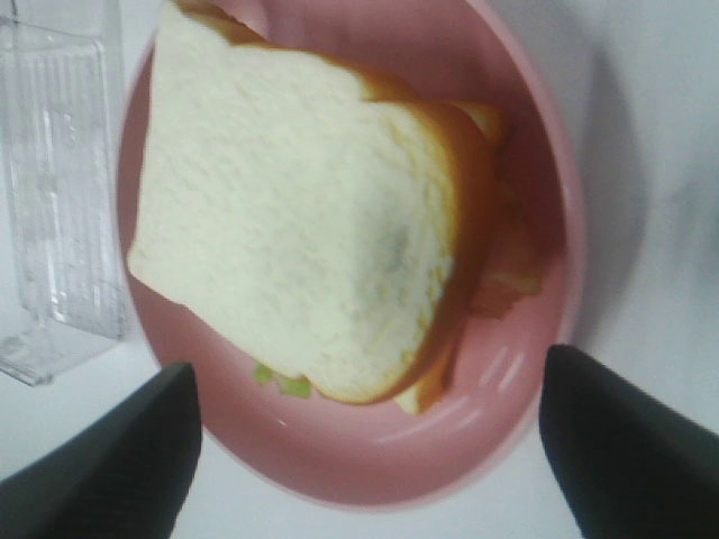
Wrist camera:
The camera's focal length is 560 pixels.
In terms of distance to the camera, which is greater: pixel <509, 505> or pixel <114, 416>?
pixel <509, 505>
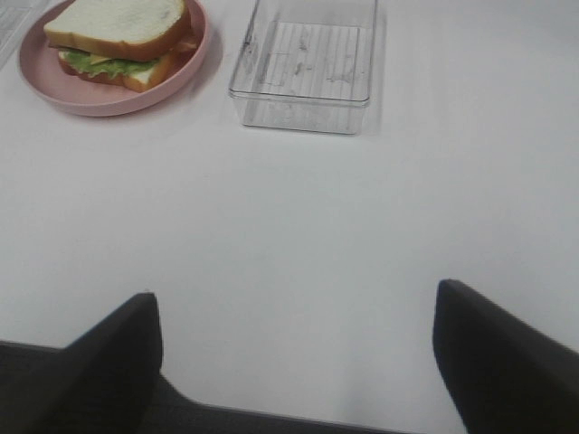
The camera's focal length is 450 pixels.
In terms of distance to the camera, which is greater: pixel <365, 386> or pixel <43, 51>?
pixel <43, 51>
